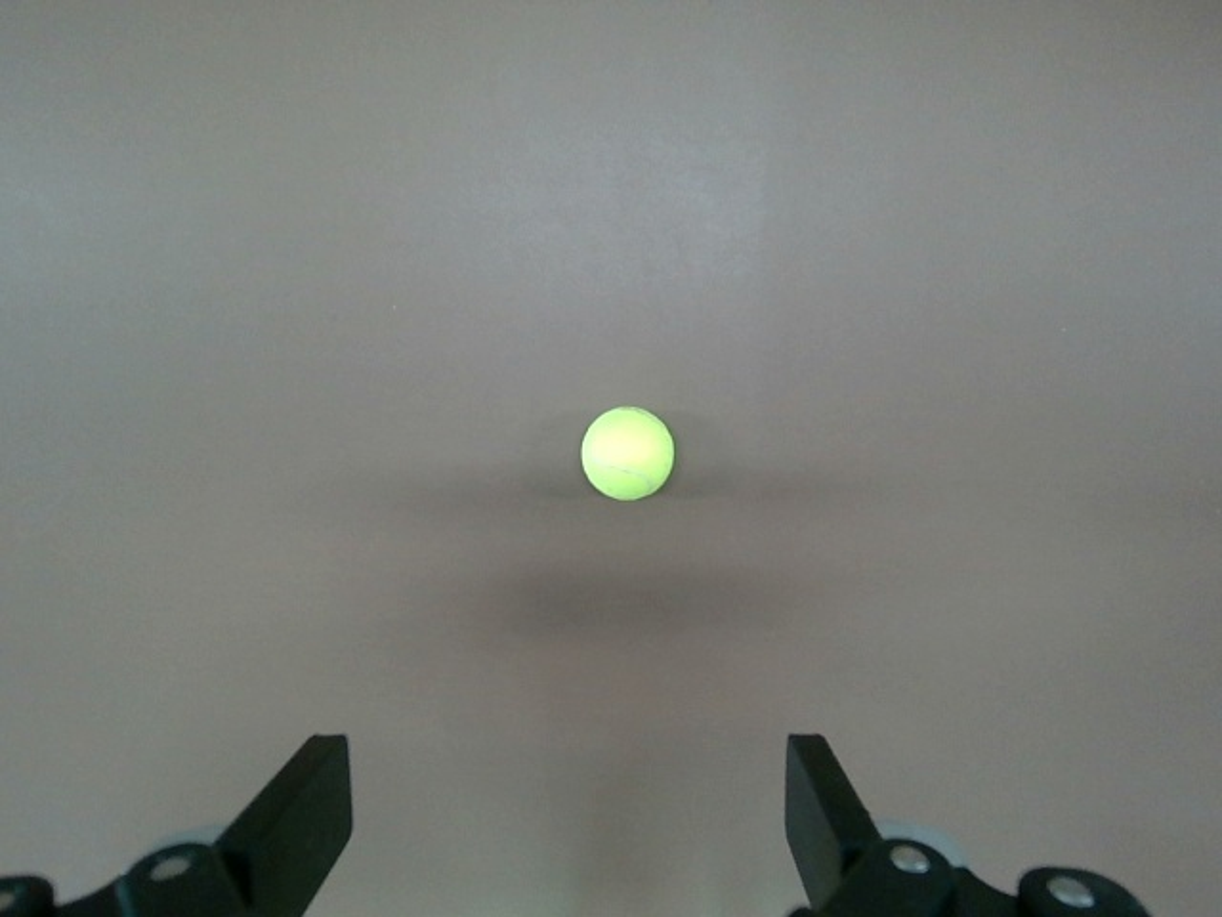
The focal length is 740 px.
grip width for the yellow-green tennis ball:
2.5 in.
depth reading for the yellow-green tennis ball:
20.0 in.
